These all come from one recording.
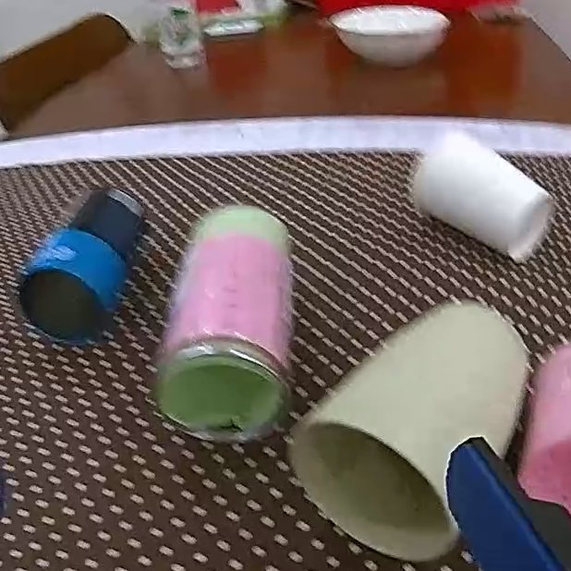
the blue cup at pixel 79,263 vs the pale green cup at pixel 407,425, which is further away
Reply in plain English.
Of the blue cup at pixel 79,263 and the pale green cup at pixel 407,425, the more remote from the camera is the blue cup.
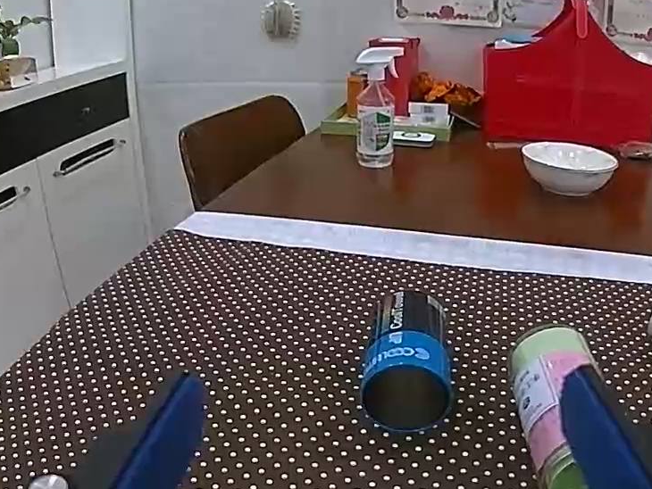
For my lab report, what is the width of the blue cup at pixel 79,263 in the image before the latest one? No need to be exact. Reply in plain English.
Measured across, the blue cup at pixel 79,263 in the image before the latest one comes to 6 cm.
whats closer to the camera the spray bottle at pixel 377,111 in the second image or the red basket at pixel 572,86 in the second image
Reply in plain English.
Out of the spray bottle at pixel 377,111 in the second image and the red basket at pixel 572,86 in the second image, closest to the camera is the spray bottle.
